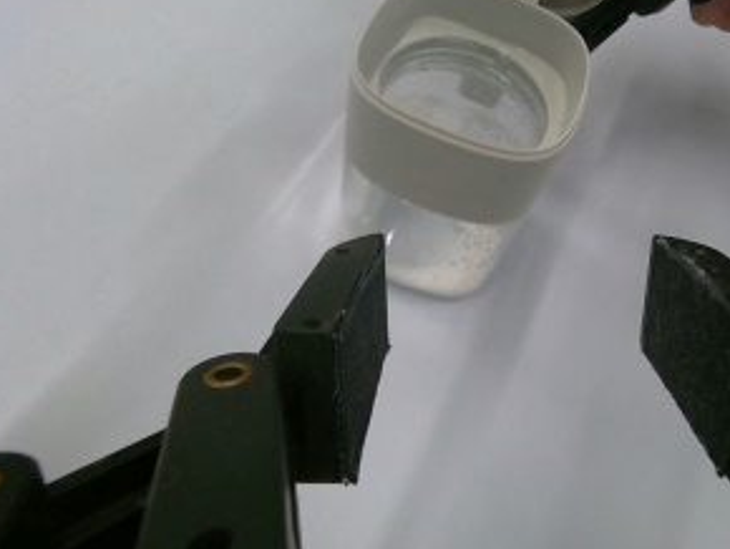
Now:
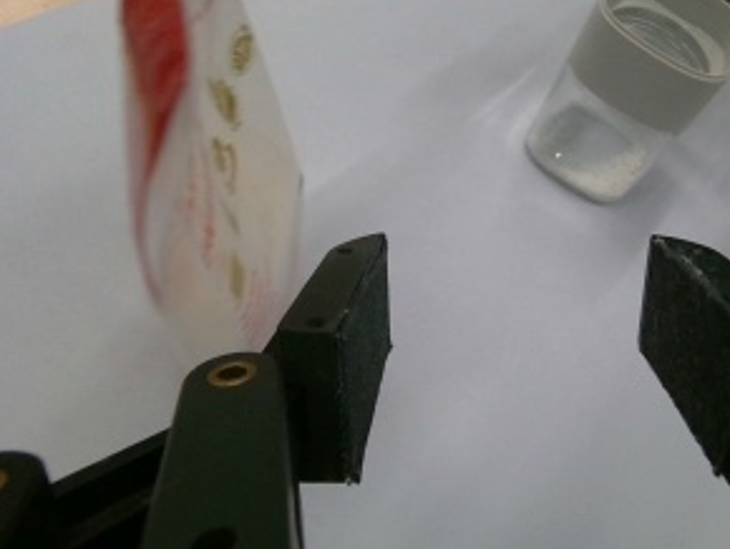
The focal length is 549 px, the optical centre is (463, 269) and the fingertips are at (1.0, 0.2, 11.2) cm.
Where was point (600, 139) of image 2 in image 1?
[427, 231]
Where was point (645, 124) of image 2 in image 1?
[472, 221]
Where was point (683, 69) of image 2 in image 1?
[498, 151]
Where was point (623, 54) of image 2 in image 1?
[410, 142]
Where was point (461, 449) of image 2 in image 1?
out of view
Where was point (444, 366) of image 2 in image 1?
out of view
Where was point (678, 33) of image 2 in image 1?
[497, 60]
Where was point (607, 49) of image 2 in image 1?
[387, 137]
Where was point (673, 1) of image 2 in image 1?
[478, 17]
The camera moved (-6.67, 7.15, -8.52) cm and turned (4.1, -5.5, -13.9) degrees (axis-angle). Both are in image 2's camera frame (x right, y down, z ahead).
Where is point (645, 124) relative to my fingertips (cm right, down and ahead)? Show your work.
Same point in image 1: (472, 221)
Lens distortion: small
Corrected for the turn = (472, 221) rotated by (-4.1, 5.5, 13.9) degrees = (531, 270)
Disparity in y = 270 - 124 = 146 px
Pixels from centre = 270 - 269 = 1 px
Depth = (focal length * move down - pixels from centre * move ahead) / disparity = (549 * 7.15 - 1 * (-8.52)) / 146 = (3925.35 - (-8.52)) / 146 = 3933.87 / 146 = 26.9 cm
Right of the camera = (x - centre x) * depth / focal length = (645 - 463) * 26.9 / 549 = 8.9 cm
Down from the camera = (y - centre y) * depth / focal length = (124 - 269) * 26.9 / 549 = -7.1 cm
From the fingertips = (right, down, depth) - fingertips = (8.9, -7.1, 26.9) - (1.0, 0.2, 11.2) = (7.9, -7.3, 15.7) cm
Between the fingers? no
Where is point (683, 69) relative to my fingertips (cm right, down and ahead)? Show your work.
Same point in image 1: (498, 151)
Lens distortion: small
Corrected for the turn = (498, 151) rotated by (-4.1, 5.5, 13.9) degrees = (573, 208)
Disparity in y = 208 - 69 = 139 px
Pixels from centre = 208 - 269 = -61 px
Depth = (focal length * move down - pixels from centre * move ahead) / disparity = (549 * 7.15 - (-61) * (-8.52)) / 139 = (3925.35 - 519.72) / 139 = 3405.63 / 139 = 24.5 cm
Right of the camera = (x - centre x) * depth / focal length = (683 - 463) * 24.5 / 549 = 9.8 cm
Down from the camera = (y - centre y) * depth / focal length = (69 - 269) * 24.5 / 549 = -8.9 cm
From the fingertips = (right, down, depth) - fingertips = (9.8, -8.9, 24.5) - (1.0, 0.2, 11.2) = (8.8, -9.1, 13.3) cm
Between the fingers? no
